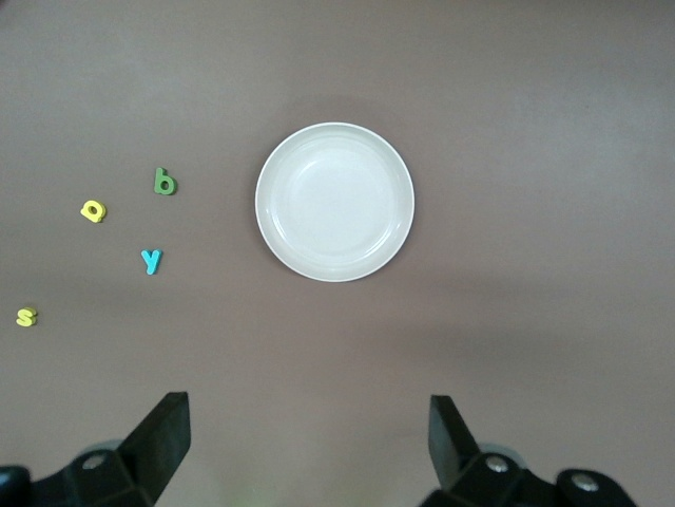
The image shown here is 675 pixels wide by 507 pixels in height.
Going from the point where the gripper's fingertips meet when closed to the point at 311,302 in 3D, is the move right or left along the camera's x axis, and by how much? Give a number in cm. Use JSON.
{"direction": "left", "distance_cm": 2.8}

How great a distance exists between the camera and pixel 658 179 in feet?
1.752

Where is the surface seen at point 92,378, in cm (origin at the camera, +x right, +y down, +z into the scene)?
(-35.5, 17.7, 57.9)

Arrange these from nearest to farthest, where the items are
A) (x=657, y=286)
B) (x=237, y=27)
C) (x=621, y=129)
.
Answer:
1. (x=237, y=27)
2. (x=621, y=129)
3. (x=657, y=286)

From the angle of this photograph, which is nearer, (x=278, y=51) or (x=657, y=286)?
(x=278, y=51)

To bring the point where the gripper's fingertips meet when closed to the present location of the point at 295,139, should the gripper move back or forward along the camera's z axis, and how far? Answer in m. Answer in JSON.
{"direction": "forward", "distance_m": 0.334}

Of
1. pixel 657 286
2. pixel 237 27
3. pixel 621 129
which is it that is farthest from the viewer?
pixel 657 286

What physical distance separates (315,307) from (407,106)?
0.289 meters

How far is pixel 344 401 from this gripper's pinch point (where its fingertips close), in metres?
0.455

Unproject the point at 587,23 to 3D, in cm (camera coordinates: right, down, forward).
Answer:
(30.4, -28.3, 49.5)

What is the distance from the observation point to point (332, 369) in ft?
1.905

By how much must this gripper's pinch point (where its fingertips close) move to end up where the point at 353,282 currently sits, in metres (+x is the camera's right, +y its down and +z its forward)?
(0.029, -0.023, 0.392)

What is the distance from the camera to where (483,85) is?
507mm

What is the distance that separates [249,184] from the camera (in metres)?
0.527

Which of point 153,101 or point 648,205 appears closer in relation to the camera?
point 153,101

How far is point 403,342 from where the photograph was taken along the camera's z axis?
0.574 m

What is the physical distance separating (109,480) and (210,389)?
52.1 centimetres

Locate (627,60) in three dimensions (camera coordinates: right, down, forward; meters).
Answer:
(0.358, -0.242, 0.504)

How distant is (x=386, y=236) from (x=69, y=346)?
18.47 inches

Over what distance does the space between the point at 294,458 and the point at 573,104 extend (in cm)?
62.4

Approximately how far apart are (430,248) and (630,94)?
31.6cm

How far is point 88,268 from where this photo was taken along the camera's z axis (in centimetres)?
54.6

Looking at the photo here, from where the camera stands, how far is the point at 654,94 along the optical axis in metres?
0.513

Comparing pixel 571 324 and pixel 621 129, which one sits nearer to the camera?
pixel 621 129

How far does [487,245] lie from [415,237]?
0.100 meters

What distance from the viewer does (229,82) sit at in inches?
19.72

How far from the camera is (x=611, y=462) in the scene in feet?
2.028
